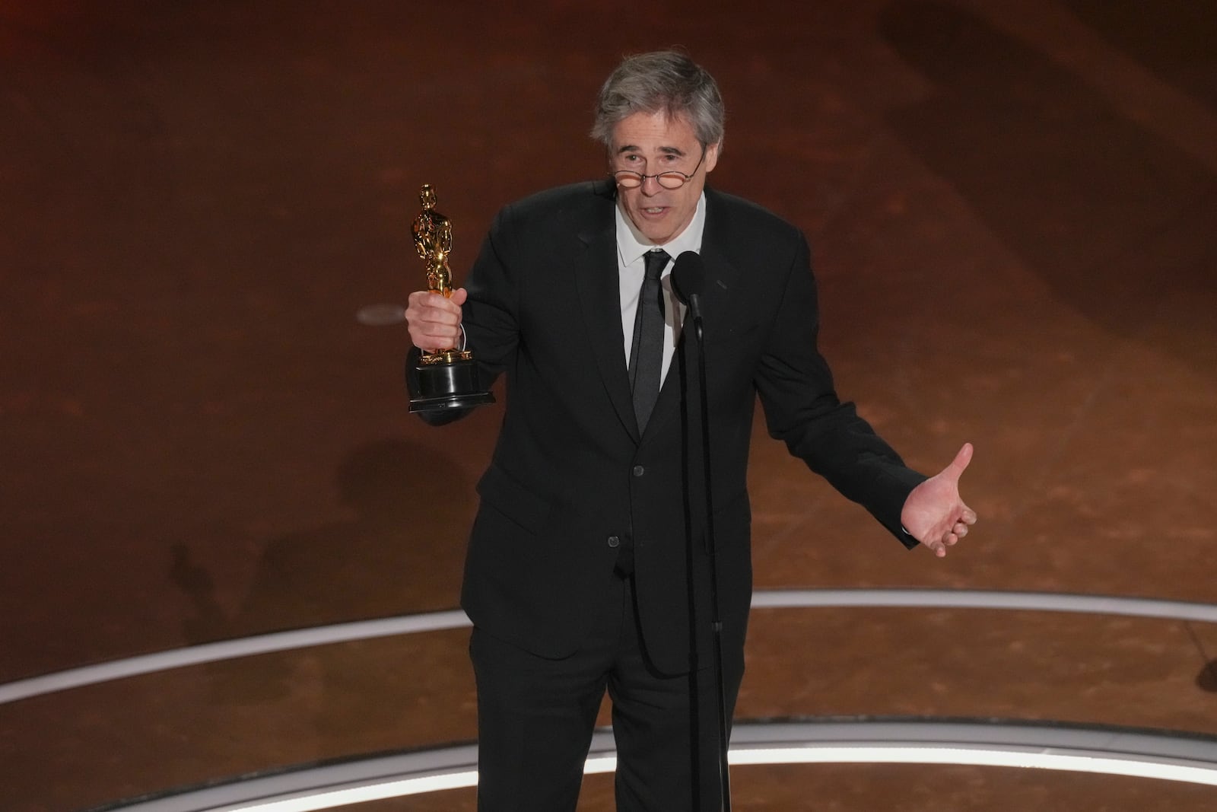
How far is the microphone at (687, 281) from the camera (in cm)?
2794.5
